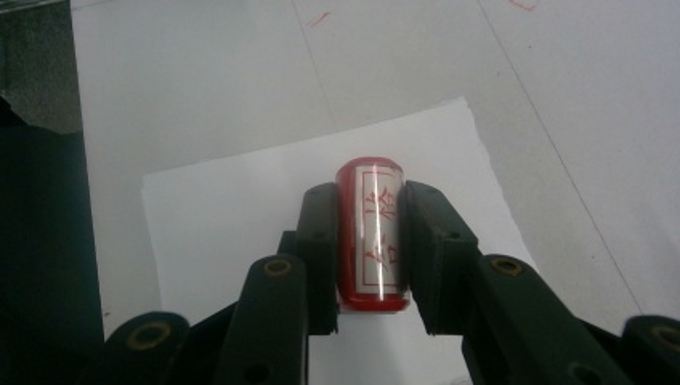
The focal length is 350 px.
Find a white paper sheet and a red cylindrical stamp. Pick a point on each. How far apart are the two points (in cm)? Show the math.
White paper sheet: at (223, 204), depth ~ 14.2 cm
Red cylindrical stamp: at (369, 178), depth ~ 9.6 cm
Difference across the image ~ 5.6 cm
Depth difference = 14.2 - 9.6 = 4.6 cm
Straight-line distance = sqrt(difference across the image**2 + depth difference**2) = sqrt(5.6**2 + 4.6**2) = 7.2 cm
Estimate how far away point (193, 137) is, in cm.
15.1
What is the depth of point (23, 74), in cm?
80.4
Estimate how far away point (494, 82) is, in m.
0.164
